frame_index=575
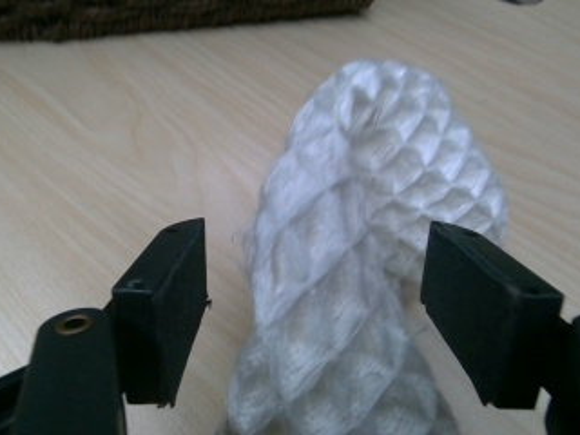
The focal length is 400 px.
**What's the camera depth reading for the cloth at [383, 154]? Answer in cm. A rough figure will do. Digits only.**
12

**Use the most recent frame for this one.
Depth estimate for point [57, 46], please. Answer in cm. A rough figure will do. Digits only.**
22

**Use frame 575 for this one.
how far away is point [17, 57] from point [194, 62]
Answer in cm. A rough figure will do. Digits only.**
10

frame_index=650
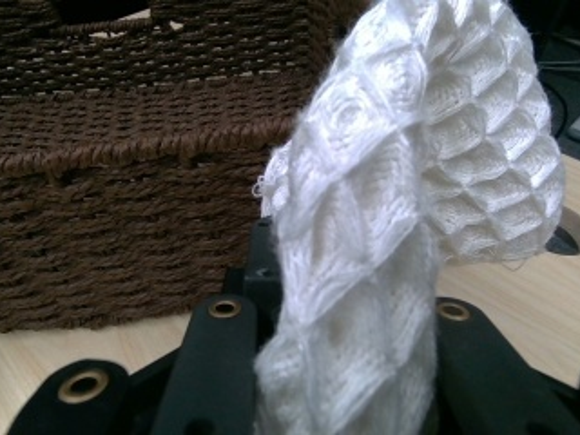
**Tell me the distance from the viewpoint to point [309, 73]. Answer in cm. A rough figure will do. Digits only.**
39

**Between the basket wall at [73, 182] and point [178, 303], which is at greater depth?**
point [178, 303]

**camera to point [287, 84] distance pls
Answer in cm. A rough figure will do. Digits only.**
39

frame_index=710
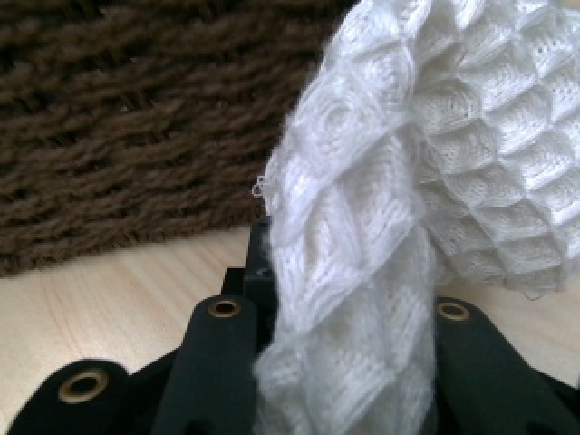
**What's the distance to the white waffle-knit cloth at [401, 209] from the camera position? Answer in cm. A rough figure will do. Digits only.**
6

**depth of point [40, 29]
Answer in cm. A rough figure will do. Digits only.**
8

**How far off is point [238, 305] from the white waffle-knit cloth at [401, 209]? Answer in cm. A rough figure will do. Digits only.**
4

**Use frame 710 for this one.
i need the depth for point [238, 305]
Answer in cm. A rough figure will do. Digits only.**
8

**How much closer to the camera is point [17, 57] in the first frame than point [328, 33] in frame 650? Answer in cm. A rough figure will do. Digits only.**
10

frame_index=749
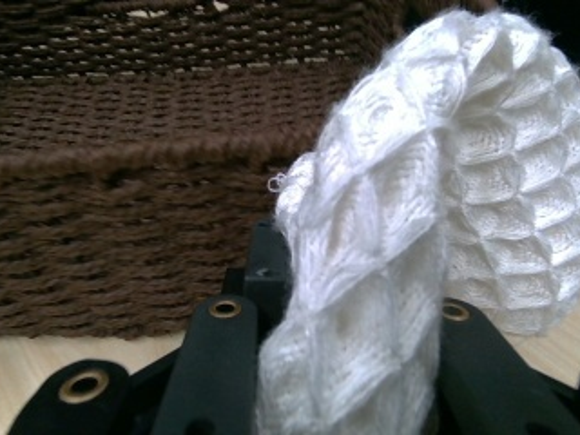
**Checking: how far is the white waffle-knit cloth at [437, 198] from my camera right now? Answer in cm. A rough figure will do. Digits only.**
6

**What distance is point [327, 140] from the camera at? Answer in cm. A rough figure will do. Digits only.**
7

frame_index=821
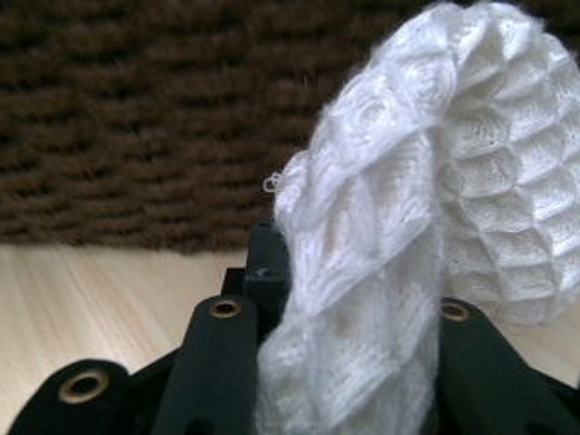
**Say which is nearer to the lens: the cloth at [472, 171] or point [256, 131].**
cloth at [472, 171]

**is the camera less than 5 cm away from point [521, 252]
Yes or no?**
no

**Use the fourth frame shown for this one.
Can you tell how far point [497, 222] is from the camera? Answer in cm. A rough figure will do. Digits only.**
10

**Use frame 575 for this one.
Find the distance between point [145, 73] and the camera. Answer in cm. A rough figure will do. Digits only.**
21

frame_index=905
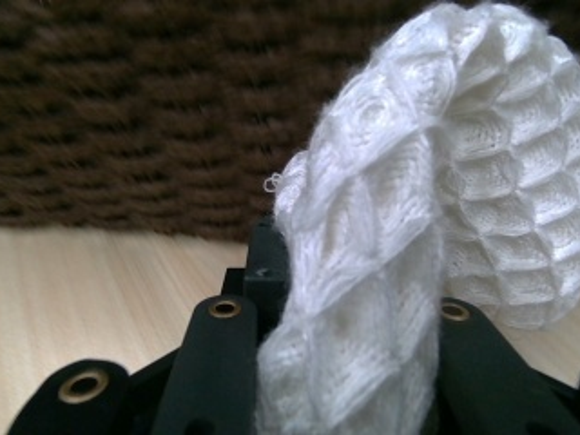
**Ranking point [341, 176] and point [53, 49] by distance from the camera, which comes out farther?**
point [53, 49]

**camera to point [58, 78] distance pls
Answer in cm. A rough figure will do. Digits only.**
11

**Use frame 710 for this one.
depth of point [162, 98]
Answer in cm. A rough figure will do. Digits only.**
10

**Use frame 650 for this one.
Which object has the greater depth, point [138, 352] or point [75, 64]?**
point [75, 64]

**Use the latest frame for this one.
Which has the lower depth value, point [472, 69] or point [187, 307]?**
point [472, 69]

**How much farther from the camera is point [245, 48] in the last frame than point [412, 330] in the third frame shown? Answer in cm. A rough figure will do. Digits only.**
4

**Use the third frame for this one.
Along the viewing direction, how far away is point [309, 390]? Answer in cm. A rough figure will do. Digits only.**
6

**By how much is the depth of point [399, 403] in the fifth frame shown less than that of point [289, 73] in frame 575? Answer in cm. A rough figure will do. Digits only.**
16

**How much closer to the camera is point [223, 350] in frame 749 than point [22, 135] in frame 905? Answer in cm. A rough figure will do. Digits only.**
7

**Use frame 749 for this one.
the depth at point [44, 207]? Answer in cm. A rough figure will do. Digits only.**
13

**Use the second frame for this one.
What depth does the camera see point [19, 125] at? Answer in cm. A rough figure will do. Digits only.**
35

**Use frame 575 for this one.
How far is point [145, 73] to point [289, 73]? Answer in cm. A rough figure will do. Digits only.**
8

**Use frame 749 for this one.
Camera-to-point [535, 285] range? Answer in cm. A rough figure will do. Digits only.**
10

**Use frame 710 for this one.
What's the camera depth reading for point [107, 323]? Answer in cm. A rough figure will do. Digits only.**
14

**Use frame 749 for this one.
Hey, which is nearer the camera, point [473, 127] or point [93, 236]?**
point [473, 127]

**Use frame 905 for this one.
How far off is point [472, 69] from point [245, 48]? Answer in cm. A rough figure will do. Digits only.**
6

